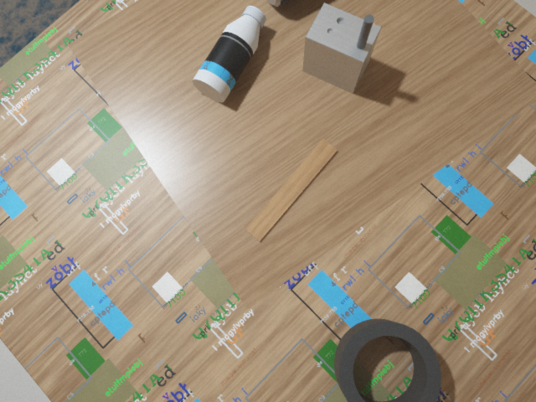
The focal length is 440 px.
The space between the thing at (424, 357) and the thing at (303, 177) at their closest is 6 in.
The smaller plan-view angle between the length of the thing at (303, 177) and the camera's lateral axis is 50 deg.
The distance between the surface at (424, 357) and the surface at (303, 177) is 10 in.
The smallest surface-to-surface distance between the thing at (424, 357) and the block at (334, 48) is 11 in.
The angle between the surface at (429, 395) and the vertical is 90 deg.
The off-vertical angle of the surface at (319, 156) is 90 deg.
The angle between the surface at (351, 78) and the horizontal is 90 deg.
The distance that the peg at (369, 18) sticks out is 2 in.
